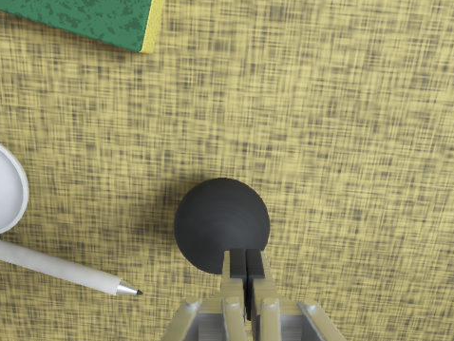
**For the fingers to point straight at the ball at (219, 222), how much horizontal and vertical travel is needed? I need it in m.**
0.013 m left and 0.007 m up

**For the fingers to point straight at the spot at pixel (380, 310), how much horizontal and vertical travel is needed? I need it in m.**
0.122 m right and 0.101 m down

**Which way, and how far, should the hand shift sideways to be centered on the marker at (48, 264)? I need it in m.**
0.151 m left

**How far forward is the marker at (48, 264), measured from the fingertips along where the gripper points? I need it in m.**
about 0.092 m

**fingertips to the ball at (219, 222), forward component along the gripper's axis only? I need it in m.**
about 0.040 m

**What is the depth gap between the gripper fingertips and the spot at pixel (380, 310), along the approach direction only? I need it in m.**
about 0.099 m

